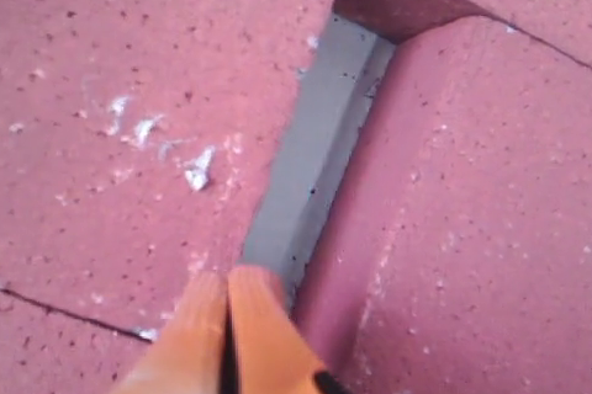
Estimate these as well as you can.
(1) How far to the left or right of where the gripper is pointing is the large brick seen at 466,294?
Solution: 0.065 m right
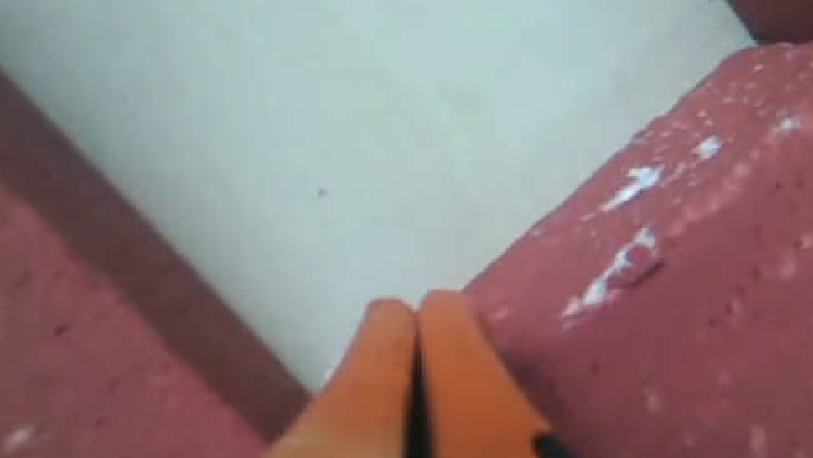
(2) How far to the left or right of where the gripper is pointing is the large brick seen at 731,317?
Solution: 0.057 m right
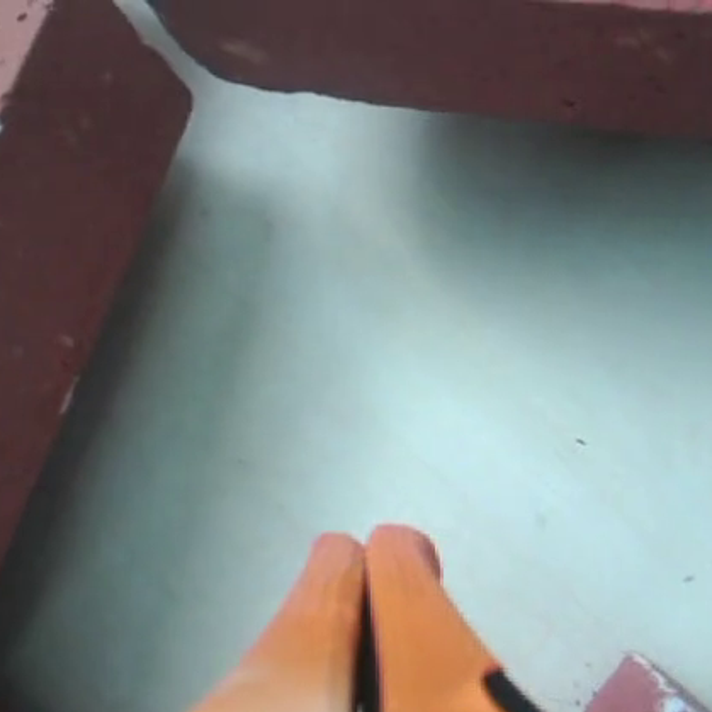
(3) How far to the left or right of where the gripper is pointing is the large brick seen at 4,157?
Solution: 0.077 m left
